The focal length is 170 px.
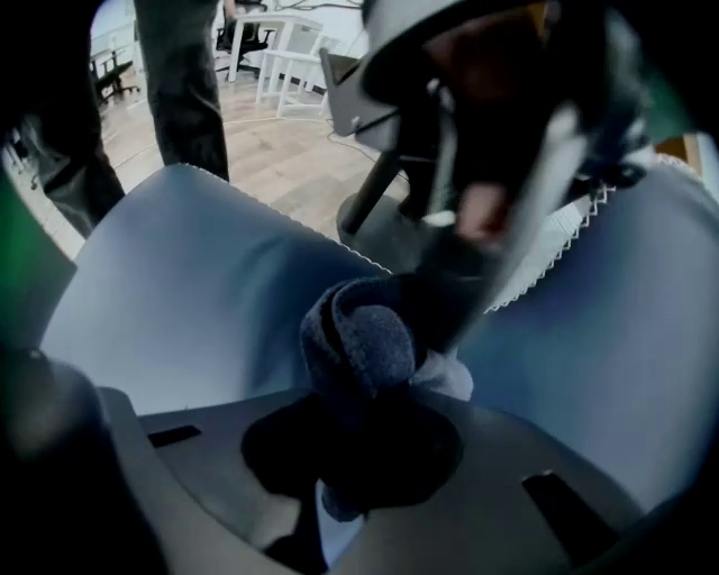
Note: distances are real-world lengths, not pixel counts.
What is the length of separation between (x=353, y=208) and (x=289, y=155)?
20.23 inches

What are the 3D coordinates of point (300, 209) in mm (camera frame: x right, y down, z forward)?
(-239, -340, 628)

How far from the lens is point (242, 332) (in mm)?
89

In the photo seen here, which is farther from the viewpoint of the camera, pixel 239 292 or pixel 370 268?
pixel 370 268

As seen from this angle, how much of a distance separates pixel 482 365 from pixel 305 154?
1.077 meters

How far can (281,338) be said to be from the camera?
9.9 cm

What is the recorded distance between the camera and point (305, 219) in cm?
62.2

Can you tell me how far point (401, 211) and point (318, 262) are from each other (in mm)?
906

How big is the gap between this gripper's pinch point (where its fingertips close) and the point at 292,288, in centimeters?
6.8

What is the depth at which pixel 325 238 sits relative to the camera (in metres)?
0.137

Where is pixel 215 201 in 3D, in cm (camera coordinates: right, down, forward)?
(-11.0, -7.0, 9.7)

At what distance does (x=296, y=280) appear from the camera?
112 mm

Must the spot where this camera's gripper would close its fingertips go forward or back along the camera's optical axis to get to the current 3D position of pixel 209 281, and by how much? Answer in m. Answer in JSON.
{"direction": "back", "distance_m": 0.021}

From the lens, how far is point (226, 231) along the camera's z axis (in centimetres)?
9.7

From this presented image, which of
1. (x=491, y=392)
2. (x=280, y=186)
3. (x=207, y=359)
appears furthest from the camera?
(x=280, y=186)

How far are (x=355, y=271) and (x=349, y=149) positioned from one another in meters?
1.155

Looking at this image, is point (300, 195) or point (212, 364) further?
point (300, 195)

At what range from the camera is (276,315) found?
0.332 feet

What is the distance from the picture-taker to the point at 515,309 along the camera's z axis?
0.116m

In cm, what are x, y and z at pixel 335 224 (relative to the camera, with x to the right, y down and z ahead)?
(-10.0, -28.8, 67.2)

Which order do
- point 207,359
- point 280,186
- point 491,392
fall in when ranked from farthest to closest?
1. point 280,186
2. point 491,392
3. point 207,359

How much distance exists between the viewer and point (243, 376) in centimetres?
8.2

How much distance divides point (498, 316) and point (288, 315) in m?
0.174

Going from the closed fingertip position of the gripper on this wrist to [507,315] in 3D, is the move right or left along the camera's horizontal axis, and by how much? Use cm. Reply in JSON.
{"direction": "right", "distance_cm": 13.6}

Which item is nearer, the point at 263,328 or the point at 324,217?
the point at 263,328

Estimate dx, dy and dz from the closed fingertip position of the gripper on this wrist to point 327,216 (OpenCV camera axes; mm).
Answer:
(-127, -376, 562)

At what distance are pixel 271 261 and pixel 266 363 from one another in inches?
2.62
